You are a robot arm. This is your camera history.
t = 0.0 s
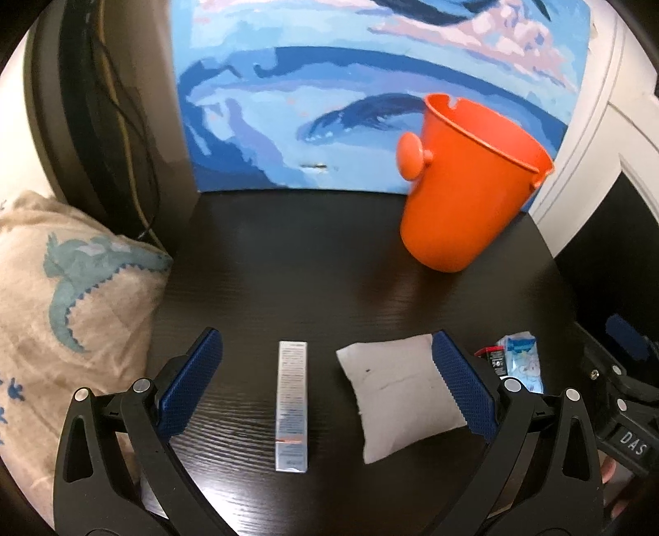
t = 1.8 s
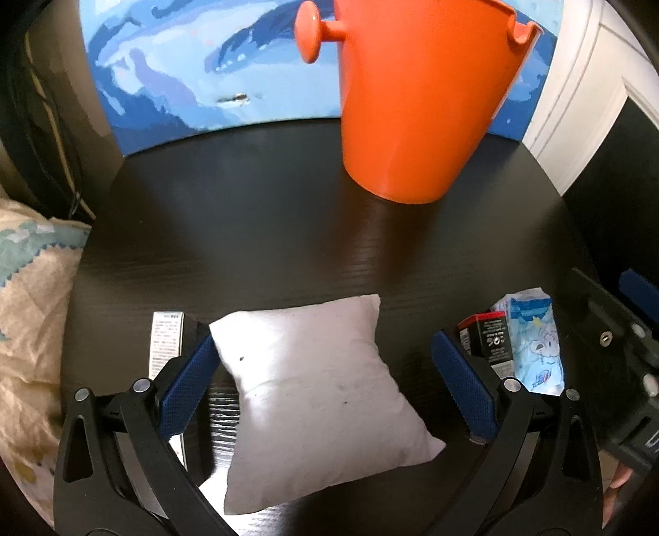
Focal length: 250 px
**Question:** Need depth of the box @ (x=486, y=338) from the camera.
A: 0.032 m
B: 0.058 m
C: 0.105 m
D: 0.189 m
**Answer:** C

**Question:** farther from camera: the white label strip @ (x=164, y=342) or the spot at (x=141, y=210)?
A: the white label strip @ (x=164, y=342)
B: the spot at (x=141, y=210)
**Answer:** B

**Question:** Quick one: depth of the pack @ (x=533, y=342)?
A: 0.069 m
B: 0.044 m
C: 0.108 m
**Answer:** C

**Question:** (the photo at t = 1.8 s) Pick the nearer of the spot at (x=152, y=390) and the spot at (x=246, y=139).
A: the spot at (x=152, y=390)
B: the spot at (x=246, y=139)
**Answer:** A

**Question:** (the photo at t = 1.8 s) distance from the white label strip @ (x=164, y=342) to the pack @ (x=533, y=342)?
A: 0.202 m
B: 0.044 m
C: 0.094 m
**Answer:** A

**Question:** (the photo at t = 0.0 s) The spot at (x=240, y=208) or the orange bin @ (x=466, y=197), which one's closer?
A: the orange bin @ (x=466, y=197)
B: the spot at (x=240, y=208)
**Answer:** A

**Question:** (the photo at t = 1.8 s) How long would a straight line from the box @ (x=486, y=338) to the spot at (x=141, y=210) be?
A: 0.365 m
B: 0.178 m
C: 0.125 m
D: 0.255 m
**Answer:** D

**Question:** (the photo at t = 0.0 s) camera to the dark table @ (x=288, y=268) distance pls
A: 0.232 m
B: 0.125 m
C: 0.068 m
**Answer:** A

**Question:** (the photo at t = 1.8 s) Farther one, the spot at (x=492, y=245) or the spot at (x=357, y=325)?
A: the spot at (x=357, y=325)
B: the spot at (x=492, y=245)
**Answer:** B

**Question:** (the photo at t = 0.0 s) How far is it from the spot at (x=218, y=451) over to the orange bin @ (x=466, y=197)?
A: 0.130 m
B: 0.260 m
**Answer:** B

